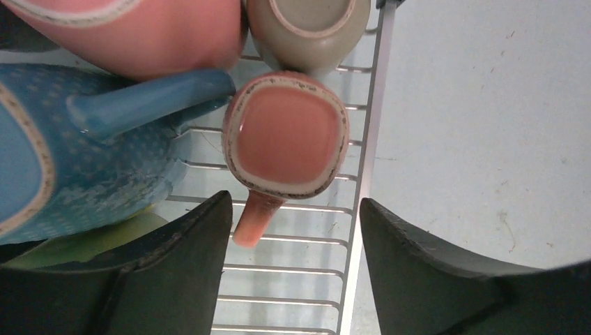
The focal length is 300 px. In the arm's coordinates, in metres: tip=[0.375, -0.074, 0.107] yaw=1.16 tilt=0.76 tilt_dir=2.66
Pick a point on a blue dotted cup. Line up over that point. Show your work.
Blue dotted cup: at (95, 146)
Where the gripper would land: (287, 176)
Error right in the picture ≈ -0.070 m
Error up in the picture ≈ 0.031 m
Picture right, in the arm's axes = (cos(yaw), sin(yaw)) = (cos(1.16), sin(1.16)) = (0.399, 0.917)
Picture up, in the arm's axes = (-sin(yaw), cos(yaw)) = (-0.917, 0.399)
Move = error right * picture right + error up * picture up = -0.070 * (0.399, 0.917) + 0.031 * (-0.917, 0.399) = (-0.056, -0.052) m
Target = tip + move = (0.375, -0.074) + (-0.056, -0.052) = (0.319, -0.126) m
Length of the move = sqrt((-0.056)^2 + (-0.052)^2) = 0.076 m
Lined up to begin with (within 0.02 m)? 0.076 >= 0.02, so no
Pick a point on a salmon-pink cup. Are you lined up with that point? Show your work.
Salmon-pink cup: at (286, 121)
Where the gripper would land: (287, 176)
Error right in the picture ≈ -0.004 m
Error up in the picture ≈ 0.040 m
Picture right, in the arm's axes = (cos(yaw), sin(yaw)) = (cos(1.16), sin(1.16)) = (0.399, 0.917)
Picture up, in the arm's axes = (-sin(yaw), cos(yaw)) = (-0.917, 0.399)
Move = error right * picture right + error up * picture up = -0.004 * (0.399, 0.917) + 0.040 * (-0.917, 0.399) = (-0.038, 0.012) m
Target = tip + move = (0.375, -0.074) + (-0.038, 0.012) = (0.337, -0.062) m
Length of the move = sqrt((-0.038)^2 + 0.012^2) = 0.040 m
Lined up (within 0.02 m)? 0.040 >= 0.02, so no
